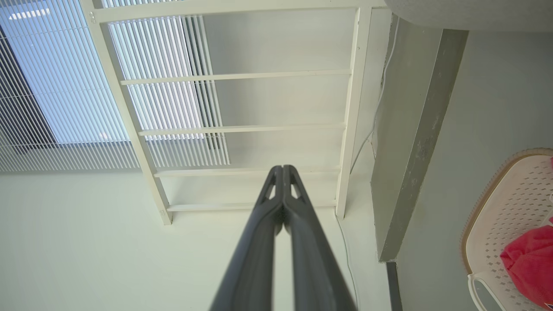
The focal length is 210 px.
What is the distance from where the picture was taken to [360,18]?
611mm

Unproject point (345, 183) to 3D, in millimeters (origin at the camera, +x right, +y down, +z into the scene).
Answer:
(287, 119, 893)

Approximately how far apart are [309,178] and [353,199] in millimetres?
226

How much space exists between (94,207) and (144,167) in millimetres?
500

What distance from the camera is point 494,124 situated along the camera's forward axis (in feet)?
1.507

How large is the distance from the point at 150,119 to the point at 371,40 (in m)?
0.951

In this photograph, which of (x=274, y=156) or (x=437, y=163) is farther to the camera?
(x=274, y=156)

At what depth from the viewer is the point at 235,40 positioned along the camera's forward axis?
34.12 inches

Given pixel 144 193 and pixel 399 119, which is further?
pixel 144 193

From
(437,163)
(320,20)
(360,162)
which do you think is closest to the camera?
(437,163)

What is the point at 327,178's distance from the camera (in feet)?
3.378

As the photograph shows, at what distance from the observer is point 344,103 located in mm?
976

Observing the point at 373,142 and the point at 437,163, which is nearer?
the point at 437,163

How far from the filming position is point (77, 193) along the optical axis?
113.0 centimetres

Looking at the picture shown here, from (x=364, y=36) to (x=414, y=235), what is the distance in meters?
0.721

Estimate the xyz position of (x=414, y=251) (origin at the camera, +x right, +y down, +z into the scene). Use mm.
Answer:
(515, 358, 784)

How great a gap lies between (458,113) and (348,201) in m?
0.572

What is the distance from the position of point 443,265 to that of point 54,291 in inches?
65.02

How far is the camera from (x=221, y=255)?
966mm

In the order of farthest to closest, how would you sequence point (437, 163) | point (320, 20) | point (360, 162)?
point (360, 162) → point (320, 20) → point (437, 163)

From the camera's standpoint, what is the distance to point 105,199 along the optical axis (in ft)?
3.635

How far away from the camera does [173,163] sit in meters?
1.028

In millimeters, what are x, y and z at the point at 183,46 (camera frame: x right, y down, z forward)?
(-338, -396, 751)
